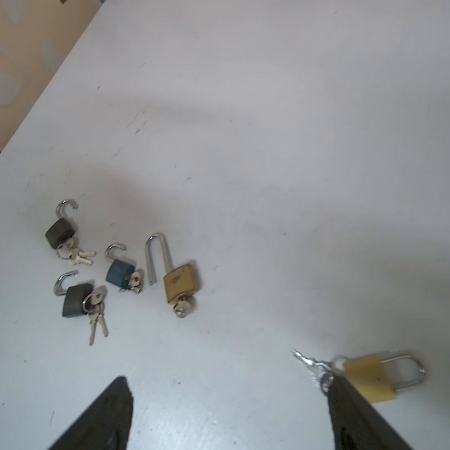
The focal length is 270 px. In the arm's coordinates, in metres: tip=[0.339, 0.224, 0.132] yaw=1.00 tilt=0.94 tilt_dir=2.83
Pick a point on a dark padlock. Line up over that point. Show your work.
Dark padlock: pixel (59, 234)
Going straight down, the gripper lands at: (283, 379)
Error right in the image ~ -0.268 m
Error up in the image ~ 0.152 m
Image right, in the arm's axes = (cos(yaw), sin(yaw)) = (cos(1.00), sin(1.00)) = (0.540, 0.841)
Image up, in the arm's axes = (-sin(yaw), cos(yaw)) = (-0.841, 0.540)
Move = error right * image right + error up * image up = -0.268 * (0.540, 0.841) + 0.152 * (-0.841, 0.540) = (-0.273, -0.143) m
Goal = tip + move = (0.339, 0.224) + (-0.273, -0.143) = (0.066, 0.081) m
Distance to move = sqrt((-0.273)**2 + (-0.143)**2) = 0.308 m
Lined up to begin with (within 0.02 m)? 0.308 >= 0.02, so no
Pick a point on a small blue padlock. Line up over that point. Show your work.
Small blue padlock: pixel (124, 276)
Going straight down, the gripper lands at: (283, 379)
Error right in the image ~ -0.156 m
Error up in the image ~ 0.089 m
Image right, in the arm's axes = (cos(yaw), sin(yaw)) = (cos(1.00), sin(1.00)) = (0.540, 0.841)
Image up, in the arm's axes = (-sin(yaw), cos(yaw)) = (-0.841, 0.540)
Move = error right * image right + error up * image up = -0.156 * (0.540, 0.841) + 0.089 * (-0.841, 0.540) = (-0.159, -0.083) m
Goal = tip + move = (0.339, 0.224) + (-0.159, -0.083) = (0.180, 0.141) m
Distance to move = sqrt((-0.159)**2 + (-0.083)**2) = 0.179 m
Lined up to begin with (within 0.02 m)? 0.179 >= 0.02, so no
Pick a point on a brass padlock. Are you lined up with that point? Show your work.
Brass padlock: pixel (181, 282)
Going straight down, the gripper lands at: (283, 379)
Error right in the image ~ -0.085 m
Error up in the image ~ 0.075 m
Image right, in the arm's axes = (cos(yaw), sin(yaw)) = (cos(1.00), sin(1.00)) = (0.540, 0.841)
Image up, in the arm's axes = (-sin(yaw), cos(yaw)) = (-0.841, 0.540)
Move = error right * image right + error up * image up = -0.085 * (0.540, 0.841) + 0.075 * (-0.841, 0.540) = (-0.109, -0.031) m
Goal = tip + move = (0.339, 0.224) + (-0.109, -0.031) = (0.230, 0.193) m
Distance to move = sqrt((-0.109)**2 + (-0.031)**2) = 0.113 m
Lined up (within 0.02 m)? 0.113 >= 0.02, so no
